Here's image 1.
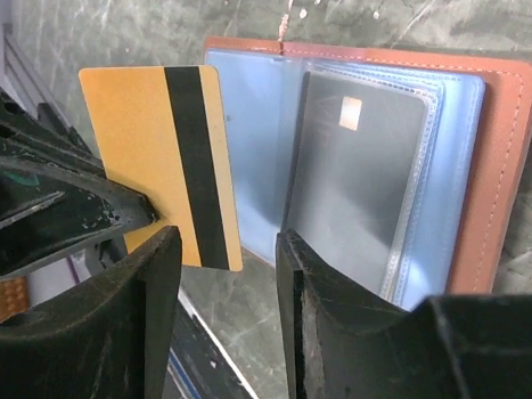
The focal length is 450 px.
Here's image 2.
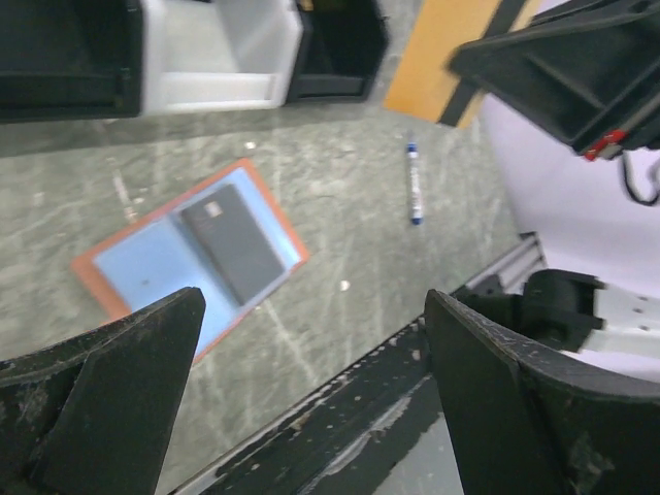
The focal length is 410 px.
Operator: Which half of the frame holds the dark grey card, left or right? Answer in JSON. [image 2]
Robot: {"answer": "left"}
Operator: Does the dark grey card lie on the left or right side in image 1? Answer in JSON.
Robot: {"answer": "right"}
